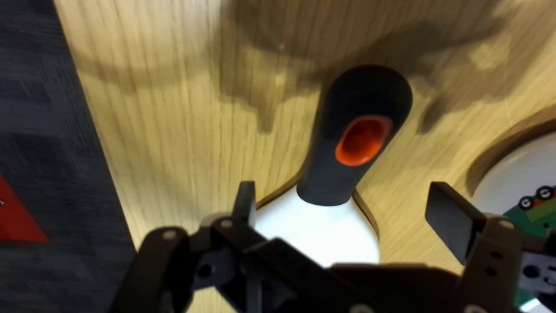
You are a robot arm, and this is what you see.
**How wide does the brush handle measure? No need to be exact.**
38 millimetres.

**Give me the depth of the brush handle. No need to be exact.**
143 millimetres.

